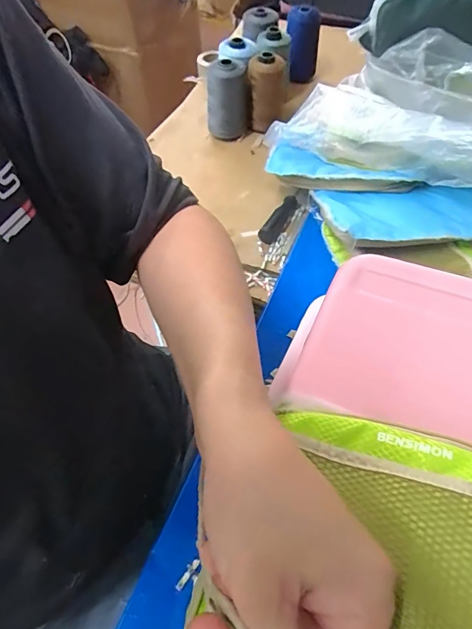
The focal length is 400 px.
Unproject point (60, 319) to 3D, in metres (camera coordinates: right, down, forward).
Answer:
(-0.126, 0.003, 0.287)

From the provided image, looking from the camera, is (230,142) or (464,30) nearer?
(464,30)

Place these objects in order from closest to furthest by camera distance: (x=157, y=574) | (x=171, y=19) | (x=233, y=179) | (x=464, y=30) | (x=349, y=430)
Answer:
(x=349, y=430) → (x=157, y=574) → (x=464, y=30) → (x=233, y=179) → (x=171, y=19)

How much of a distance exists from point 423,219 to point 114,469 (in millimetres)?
442

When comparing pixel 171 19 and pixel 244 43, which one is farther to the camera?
pixel 171 19

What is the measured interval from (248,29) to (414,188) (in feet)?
1.53

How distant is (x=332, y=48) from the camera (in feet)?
3.07

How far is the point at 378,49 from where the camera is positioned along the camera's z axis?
54.5 cm

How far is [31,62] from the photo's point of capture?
0.23 meters

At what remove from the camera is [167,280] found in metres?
0.28

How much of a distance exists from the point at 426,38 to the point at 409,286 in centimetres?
35.0

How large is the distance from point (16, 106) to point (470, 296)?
0.34 metres

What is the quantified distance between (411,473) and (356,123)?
39.7cm

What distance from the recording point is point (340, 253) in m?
0.53

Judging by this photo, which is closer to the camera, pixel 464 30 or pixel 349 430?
pixel 349 430

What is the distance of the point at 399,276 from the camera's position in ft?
1.11

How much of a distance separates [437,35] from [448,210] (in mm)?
203

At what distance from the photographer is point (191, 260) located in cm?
29.6

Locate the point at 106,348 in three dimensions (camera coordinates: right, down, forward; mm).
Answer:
(-110, 29, 339)

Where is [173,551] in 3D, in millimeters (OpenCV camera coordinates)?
(-54, 205, 344)

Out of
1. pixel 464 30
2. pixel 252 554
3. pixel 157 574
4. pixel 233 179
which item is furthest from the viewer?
pixel 233 179

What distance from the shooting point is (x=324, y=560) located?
0.16 m

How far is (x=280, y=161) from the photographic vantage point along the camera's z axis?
566mm
